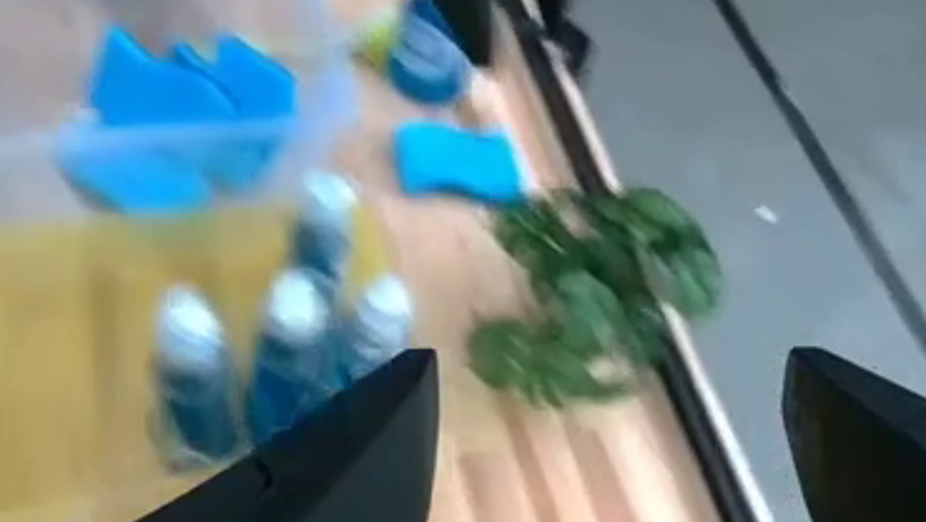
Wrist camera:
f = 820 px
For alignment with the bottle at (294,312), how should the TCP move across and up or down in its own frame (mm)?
left 143 millimeters and down 129 millimeters

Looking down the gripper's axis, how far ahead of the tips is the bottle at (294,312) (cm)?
~28.7 centimeters

